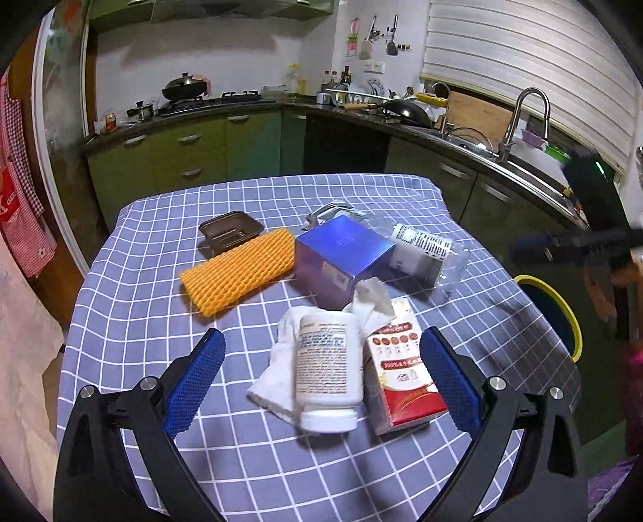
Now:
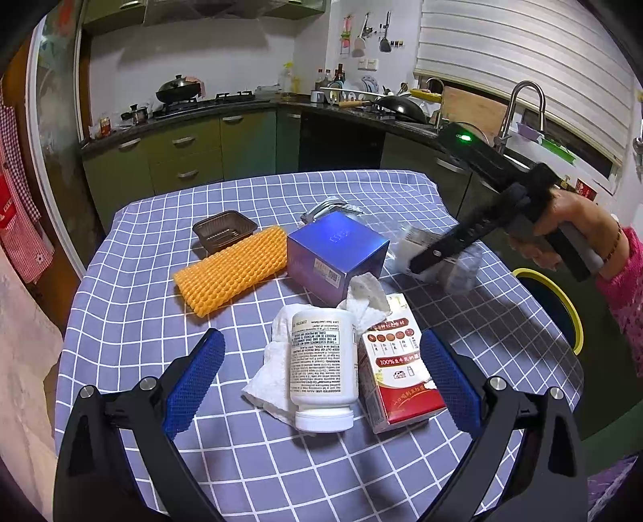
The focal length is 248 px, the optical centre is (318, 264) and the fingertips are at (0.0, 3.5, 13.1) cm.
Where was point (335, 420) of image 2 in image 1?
[339, 421]
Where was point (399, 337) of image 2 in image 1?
[403, 340]
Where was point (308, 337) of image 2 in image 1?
[316, 339]
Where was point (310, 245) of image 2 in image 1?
[318, 248]
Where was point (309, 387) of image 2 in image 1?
[315, 388]
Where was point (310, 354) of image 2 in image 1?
[317, 356]
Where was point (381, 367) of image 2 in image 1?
[385, 369]
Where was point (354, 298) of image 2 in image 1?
[360, 302]
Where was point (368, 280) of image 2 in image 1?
[374, 284]
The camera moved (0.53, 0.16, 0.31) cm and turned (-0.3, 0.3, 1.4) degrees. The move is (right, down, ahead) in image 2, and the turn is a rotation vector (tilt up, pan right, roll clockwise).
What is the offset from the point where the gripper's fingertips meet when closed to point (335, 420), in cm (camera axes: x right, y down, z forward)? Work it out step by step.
Match in image 1: (339, 421)
Lens distortion: too large to triangulate
Estimated depth ≈ 13.2 cm
Right of the camera ≈ 1.0 cm
Down from the camera ≈ 9.7 cm
Offset = (right, down, depth) − fingertips = (1.0, 9.7, 13.2) − (0.0, 3.5, 13.1) = (1.0, 6.2, 0.1) cm
Would closing now pinch that exact spot? no
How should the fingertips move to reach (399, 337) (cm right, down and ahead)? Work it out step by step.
Match in image 1: (403, 340)
Lens distortion: small
Without the rotation = (403, 340) rotated by (0.3, -0.3, -1.4) degrees = (403, 336)
Parallax in x = 403 − 399 = 4 px, too small to triangulate
Estimated depth ≈ 18.7 cm
Right of the camera ≈ 6.6 cm
Down from the camera ≈ 5.9 cm
Offset = (right, down, depth) − fingertips = (6.6, 5.9, 18.7) − (0.0, 3.5, 13.1) = (6.6, 2.4, 5.6) cm
Would closing now pinch that exact spot? no
